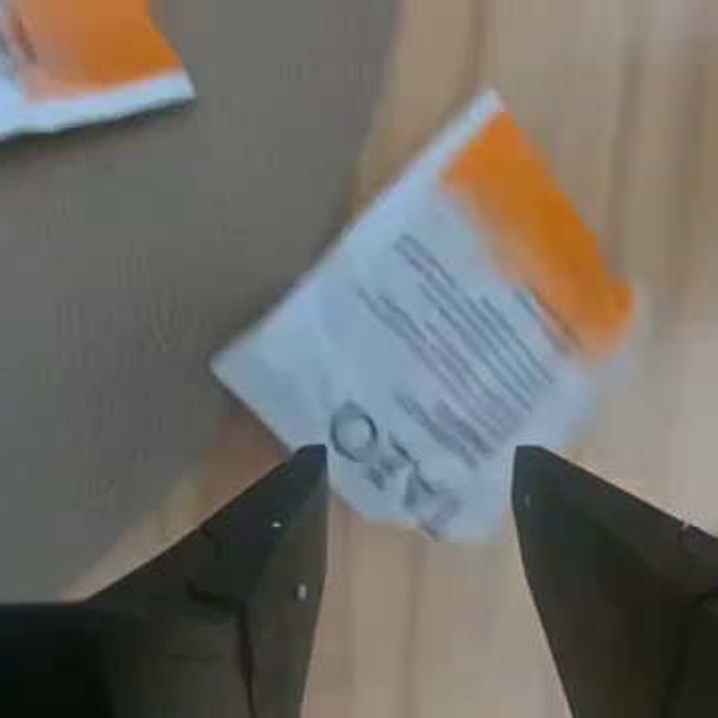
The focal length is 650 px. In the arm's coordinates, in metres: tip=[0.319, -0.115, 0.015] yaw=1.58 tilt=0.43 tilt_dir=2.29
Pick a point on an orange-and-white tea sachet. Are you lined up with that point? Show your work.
Orange-and-white tea sachet: at (431, 389)
Spot straight below the gripper: (381, 444)
Offset right in the picture ≈ 0.012 m
Offset up in the picture ≈ 0.011 m
Picture right, in the arm's axes = (cos(yaw), sin(yaw)) = (cos(1.58), sin(1.58)) = (-0.009, 1.000)
Picture up, in the arm's axes = (-sin(yaw), cos(yaw)) = (-1.000, -0.009)
Move = offset right × picture right + offset up × picture up = 0.012 × (-0.009, 1.000) + 0.011 × (-1.000, -0.009) = (-0.011, 0.012) m
Target = tip + move = (0.319, -0.115) + (-0.011, 0.012) = (0.308, -0.103) m
Length of the move = √((-0.011)² + 0.012²) = 0.016 m
Lined up (within 0.02 m)? 0.016 < 0.02, so yes
